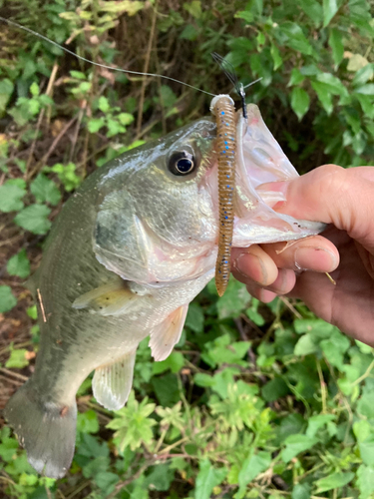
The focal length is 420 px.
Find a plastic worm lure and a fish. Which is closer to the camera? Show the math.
Plastic worm lure: pixel (224, 183), depth: about 20.8 cm
Fish: pixel (136, 269), depth: about 25.9 cm
Comparison: 20.8 < 25.9
Answer: plastic worm lure
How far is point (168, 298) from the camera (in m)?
0.284
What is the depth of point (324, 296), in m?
0.326
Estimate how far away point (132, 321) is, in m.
0.300
